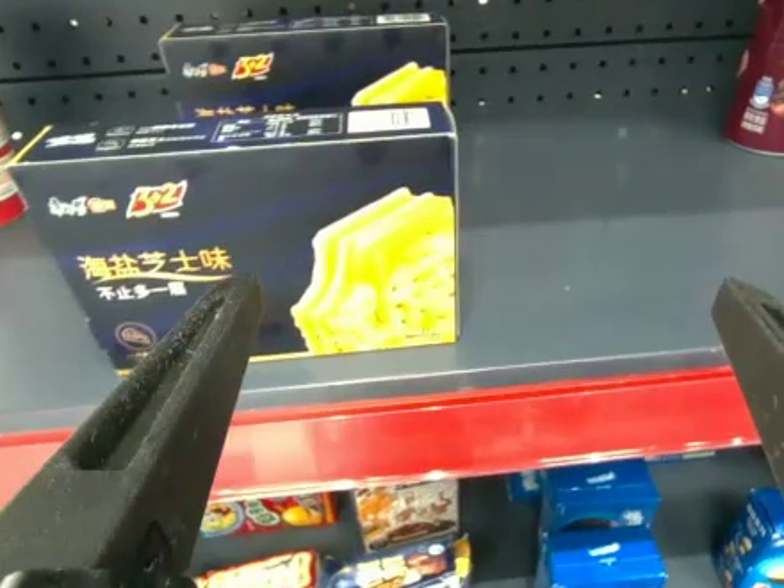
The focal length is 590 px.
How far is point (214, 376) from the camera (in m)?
0.097
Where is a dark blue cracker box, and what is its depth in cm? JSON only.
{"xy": [353, 61], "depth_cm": 32.5}
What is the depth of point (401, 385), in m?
0.262
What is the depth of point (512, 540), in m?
0.634
